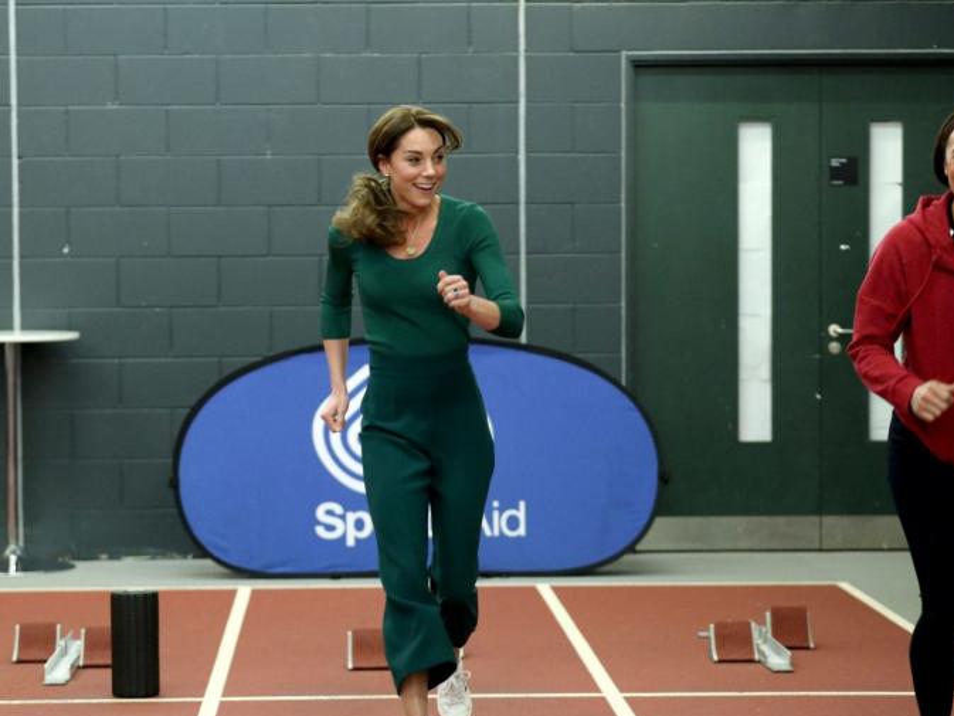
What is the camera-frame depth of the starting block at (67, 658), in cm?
699.2
